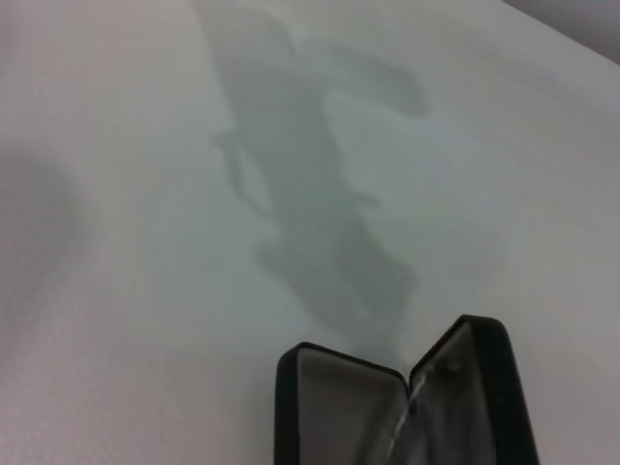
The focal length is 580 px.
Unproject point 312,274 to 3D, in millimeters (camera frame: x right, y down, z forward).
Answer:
(-3, 26, 373)

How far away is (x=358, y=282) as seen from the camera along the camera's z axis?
0.381 meters

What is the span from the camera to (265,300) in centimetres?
35.1

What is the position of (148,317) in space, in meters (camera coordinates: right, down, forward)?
(-0.092, 0.046, 0.323)

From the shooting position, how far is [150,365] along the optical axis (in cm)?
31.0

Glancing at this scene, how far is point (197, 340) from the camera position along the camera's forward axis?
325 mm

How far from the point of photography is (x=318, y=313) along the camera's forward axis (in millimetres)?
357

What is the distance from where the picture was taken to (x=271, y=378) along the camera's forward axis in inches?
12.95

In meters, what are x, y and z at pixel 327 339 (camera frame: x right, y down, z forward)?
(0.007, 0.063, 0.349)

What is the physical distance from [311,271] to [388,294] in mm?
54

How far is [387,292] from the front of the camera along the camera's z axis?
15.10 inches

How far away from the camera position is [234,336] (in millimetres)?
334

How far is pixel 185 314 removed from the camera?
33.1 cm
